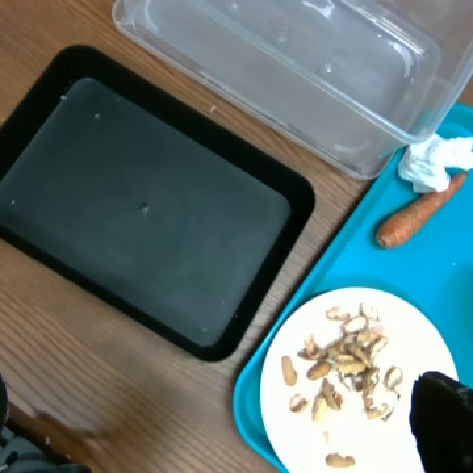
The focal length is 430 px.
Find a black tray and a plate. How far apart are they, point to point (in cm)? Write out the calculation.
Black tray: pixel (111, 181), depth ≈ 39.9 cm
Plate: pixel (376, 440), depth ≈ 38.3 cm
Offset in the image plane ≈ 33.9 cm
Depth offset = 39.9 - 38.3 = 1.6 cm
Total distance = sqrt(offset in the image plane^2 + depth offset^2) = sqrt(33.9^2 + 1.6^2) = 33.9 cm
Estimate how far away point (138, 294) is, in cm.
38.6
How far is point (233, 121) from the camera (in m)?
0.428
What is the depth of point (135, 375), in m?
0.374
